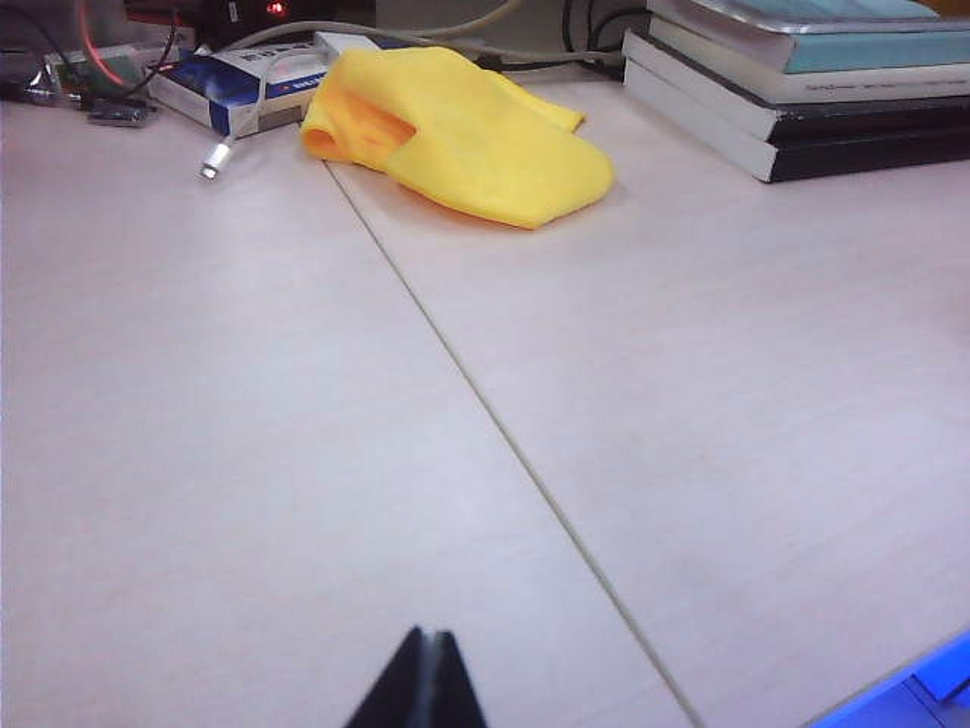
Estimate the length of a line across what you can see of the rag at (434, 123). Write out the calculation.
Actual span ≈ 21.5 cm
Edge pixels: (323, 79), (607, 192)
Apparent span = √((607 - 323)² + (192 - 79)²) = 306 px
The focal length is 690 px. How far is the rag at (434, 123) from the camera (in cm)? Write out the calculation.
Distance = focal length × actual span / apparent span = 690 × 21.5 / 306 = 48.5 cm
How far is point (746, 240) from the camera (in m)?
0.470
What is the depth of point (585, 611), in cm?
24.4
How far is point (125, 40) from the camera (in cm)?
52.4
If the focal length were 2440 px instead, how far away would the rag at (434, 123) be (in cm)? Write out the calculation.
Distance = focal length × actual span / apparent span = 2440 × 21.5 / 306 = 171.4 cm
